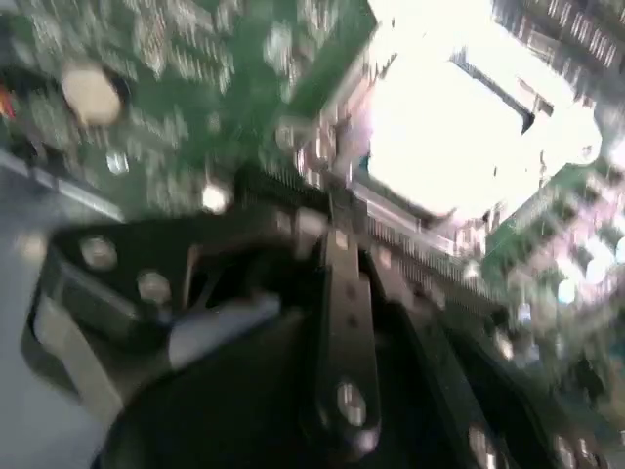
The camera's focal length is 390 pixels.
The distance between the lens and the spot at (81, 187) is 0.159 m.
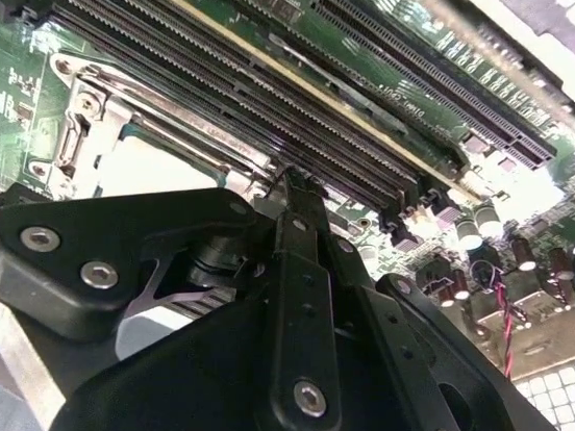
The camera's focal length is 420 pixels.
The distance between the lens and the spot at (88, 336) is 0.067 m.
